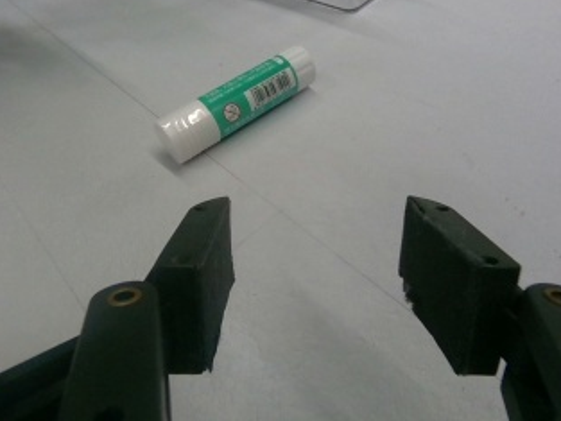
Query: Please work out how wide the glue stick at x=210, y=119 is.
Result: The width across the glue stick at x=210, y=119 works out to 0.9 inches.
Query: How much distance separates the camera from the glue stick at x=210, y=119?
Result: Along the camera's viewing axis, the glue stick at x=210, y=119 is 7.9 inches out.
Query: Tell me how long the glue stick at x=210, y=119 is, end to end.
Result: The physical length of the glue stick at x=210, y=119 comes to roughly 3.8 inches.
